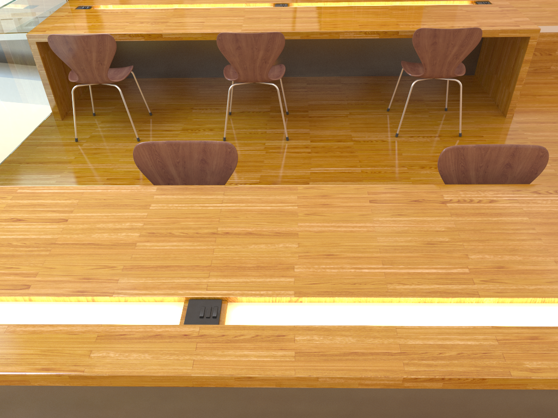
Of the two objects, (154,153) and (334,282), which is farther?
(154,153)

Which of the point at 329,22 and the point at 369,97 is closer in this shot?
the point at 329,22

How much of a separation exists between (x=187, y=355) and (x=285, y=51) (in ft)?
10.1

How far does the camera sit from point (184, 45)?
378 cm

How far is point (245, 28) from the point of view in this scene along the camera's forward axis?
3.04m

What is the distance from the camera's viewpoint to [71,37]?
273cm

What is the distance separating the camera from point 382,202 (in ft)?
5.31

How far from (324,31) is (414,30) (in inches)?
21.8

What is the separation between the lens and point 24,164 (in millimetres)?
2965

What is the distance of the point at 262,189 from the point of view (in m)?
1.69

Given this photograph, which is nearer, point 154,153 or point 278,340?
point 278,340

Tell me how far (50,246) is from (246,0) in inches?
105

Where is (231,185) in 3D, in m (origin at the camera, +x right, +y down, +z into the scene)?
(-0.17, -0.08, 1.71)

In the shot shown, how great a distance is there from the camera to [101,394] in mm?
1198

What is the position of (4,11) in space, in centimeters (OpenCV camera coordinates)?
(-166, -119, 292)

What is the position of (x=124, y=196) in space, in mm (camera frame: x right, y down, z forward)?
(-534, -42, 1669)

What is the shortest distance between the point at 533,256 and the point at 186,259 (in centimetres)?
101

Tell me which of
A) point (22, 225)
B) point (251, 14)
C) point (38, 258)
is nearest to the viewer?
point (38, 258)

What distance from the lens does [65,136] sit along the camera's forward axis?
10.6ft

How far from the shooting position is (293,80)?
12.7 ft

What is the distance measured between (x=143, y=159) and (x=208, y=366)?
3.07ft

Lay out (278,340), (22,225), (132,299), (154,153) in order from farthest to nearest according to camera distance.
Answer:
(154,153) > (22,225) > (132,299) > (278,340)

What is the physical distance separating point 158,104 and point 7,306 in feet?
8.14
